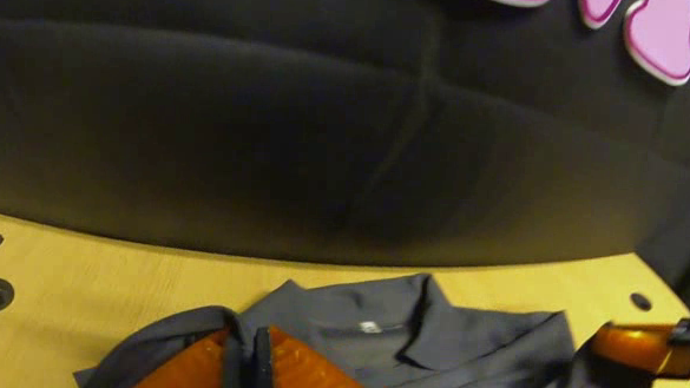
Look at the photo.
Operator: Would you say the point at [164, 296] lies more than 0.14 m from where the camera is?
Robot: Yes.
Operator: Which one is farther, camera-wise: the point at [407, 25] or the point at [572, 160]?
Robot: My answer is the point at [572, 160].
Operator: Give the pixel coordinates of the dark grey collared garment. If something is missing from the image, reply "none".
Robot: [428, 353]
